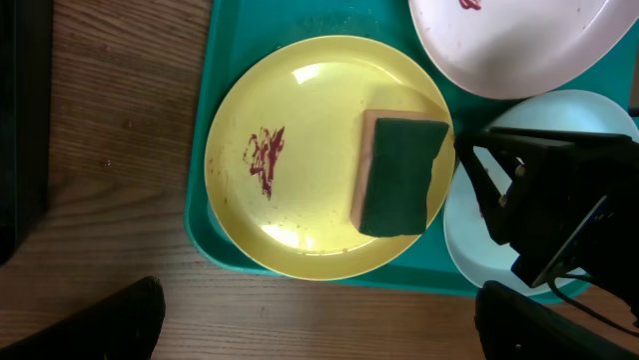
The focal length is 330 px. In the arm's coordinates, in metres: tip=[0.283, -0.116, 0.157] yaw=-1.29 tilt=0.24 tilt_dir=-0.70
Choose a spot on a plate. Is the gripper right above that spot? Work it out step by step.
Plate: pixel (283, 144)
Going straight down, the gripper lands at: (277, 157)
Gap right in the picture ≈ 0.005 m
Gap up in the picture ≈ 0.010 m
Picture right, in the arm's axes = (cos(yaw), sin(yaw)) = (cos(-1.29), sin(-1.29)) = (0.277, -0.961)
Picture up, in the arm's axes = (-sin(yaw), cos(yaw)) = (0.961, 0.277)
Move = gap right × picture right + gap up × picture up = 0.005 × (0.277, -0.961) + 0.010 × (0.961, 0.277) = (0.011, -0.002) m
Goal = tip + move = (0.283, -0.116) + (0.011, -0.002) = (0.294, -0.118) m
Length of the move = √(0.011² + (-0.002)²) = 0.011 m
Lined up (within 0.02 m)? 0.011 < 0.02, so yes
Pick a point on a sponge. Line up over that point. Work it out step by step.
Sponge: pixel (402, 136)
Going straight down, the gripper lands at: (277, 157)
Gap right in the picture ≈ 0.085 m
Gap up in the picture ≈ 0.019 m
Picture right, in the arm's axes = (cos(yaw), sin(yaw)) = (cos(-1.29), sin(-1.29)) = (0.277, -0.961)
Picture up, in the arm's axes = (-sin(yaw), cos(yaw)) = (0.961, 0.277)
Move = gap right × picture right + gap up × picture up = 0.085 × (0.277, -0.961) + 0.019 × (0.961, 0.277) = (0.042, -0.076) m
Goal = tip + move = (0.283, -0.116) + (0.042, -0.076) = (0.325, -0.192) m
Length of the move = √(0.042² + (-0.076)²) = 0.087 m
Lined up before the move (within 0.02 m)? 0.087 ≥ 0.02, so no
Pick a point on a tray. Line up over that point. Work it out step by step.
Tray: pixel (256, 25)
Going straight down, the gripper lands at: (277, 157)
Gap right in the picture ≈ -0.011 m
Gap up in the picture ≈ 0.091 m
Picture right, in the arm's axes = (cos(yaw), sin(yaw)) = (cos(-1.29), sin(-1.29)) = (0.277, -0.961)
Picture up, in the arm's axes = (-sin(yaw), cos(yaw)) = (0.961, 0.277)
Move = gap right × picture right + gap up × picture up = -0.011 × (0.277, -0.961) + 0.091 × (0.961, 0.277) = (0.084, 0.036) m
Goal = tip + move = (0.283, -0.116) + (0.084, 0.036) = (0.367, -0.080) m
Length of the move = √(0.084² + 0.036²) = 0.091 m
Lined up before the move (within 0.02 m)? 0.091 ≥ 0.02, so no
